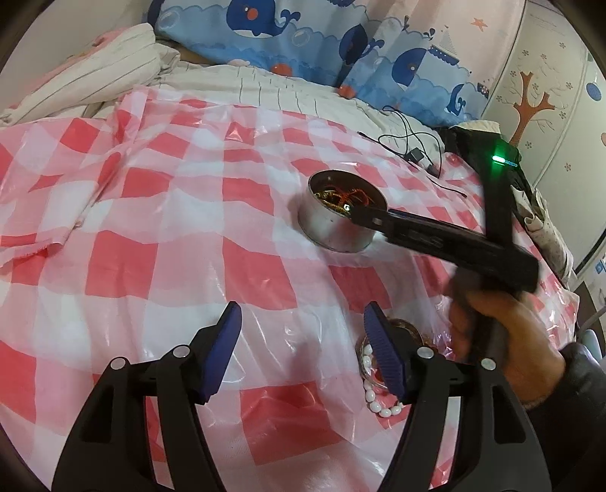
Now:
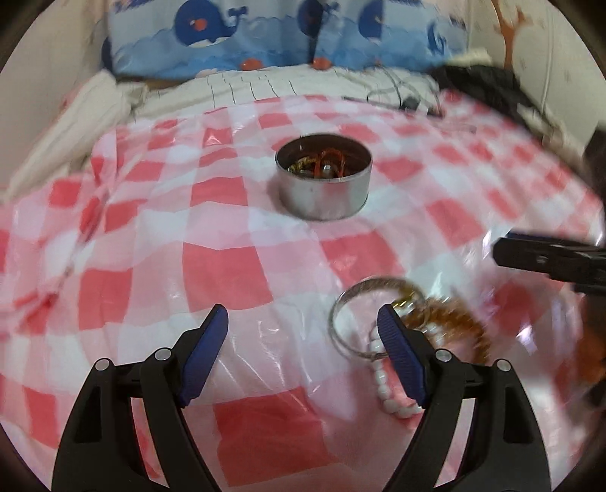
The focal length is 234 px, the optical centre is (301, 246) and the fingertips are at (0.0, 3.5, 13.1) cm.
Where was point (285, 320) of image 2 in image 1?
[304, 325]
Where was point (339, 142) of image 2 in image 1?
[363, 184]
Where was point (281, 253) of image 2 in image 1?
[300, 268]
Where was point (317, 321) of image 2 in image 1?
[330, 331]
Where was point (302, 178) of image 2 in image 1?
[327, 208]
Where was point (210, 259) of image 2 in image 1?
[243, 257]
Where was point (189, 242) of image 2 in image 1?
[222, 235]
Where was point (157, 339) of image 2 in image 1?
[183, 323]
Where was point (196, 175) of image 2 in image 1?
[223, 168]
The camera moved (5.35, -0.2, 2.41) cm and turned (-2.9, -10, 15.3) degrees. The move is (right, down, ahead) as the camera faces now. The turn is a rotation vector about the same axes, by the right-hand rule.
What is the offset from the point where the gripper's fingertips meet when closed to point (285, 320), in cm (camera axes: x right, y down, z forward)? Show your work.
Same point in image 1: (304, 325)
Lens distortion: small
Without the rotation = (304, 325) rotated by (2.9, 10, -15.3) degrees = (364, 305)
Shift in x = 364 - 285 = 79 px
Pixels from centre = 364 - 301 = 63 px
Depth = (focal length * move right - pixels from centre * move ahead) / shift = (234 * 5.35 - 63 * 2.41) / 79 = (1251.9 - 151.83) / 79 = 1100.07 / 79 = 13.9 cm
Right of the camera = (x - centre x) * depth / focal length = (285 - 301) * 13.9 / 234 = -1.0 cm
Down from the camera = (y - centre y) * depth / focal length = (320 - 246) * 13.9 / 234 = 4.4 cm
Offset = (right, down, depth) - fingertips = (-1.0, 4.4, 13.9) - (0.0, 3.5, 13.1) = (-1.0, 0.9, 0.8) cm
Between the fingers? maybe
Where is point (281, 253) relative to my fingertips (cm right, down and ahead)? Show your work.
Same point in image 1: (300, 268)
Lens distortion: small
Without the rotation = (300, 268) rotated by (2.9, 10, -15.3) degrees = (345, 250)
Shift in x = 345 - 281 = 64 px
Pixels from centre = 345 - 301 = 44 px
Depth = (focal length * move right - pixels from centre * move ahead) / shift = (234 * 5.35 - 44 * 2.41) / 64 = (1251.9 - 106.04) / 64 = 1145.86 / 64 = 17.9 cm
Right of the camera = (x - centre x) * depth / focal length = (281 - 301) * 17.9 / 234 = -1.5 cm
Down from the camera = (y - centre y) * depth / focal length = (253 - 246) * 17.9 / 234 = 0.5 cm
Offset = (right, down, depth) - fingertips = (-1.5, 0.5, 17.9) - (0.0, 3.5, 13.1) = (-1.5, -3.0, 4.8) cm
Between the fingers? no
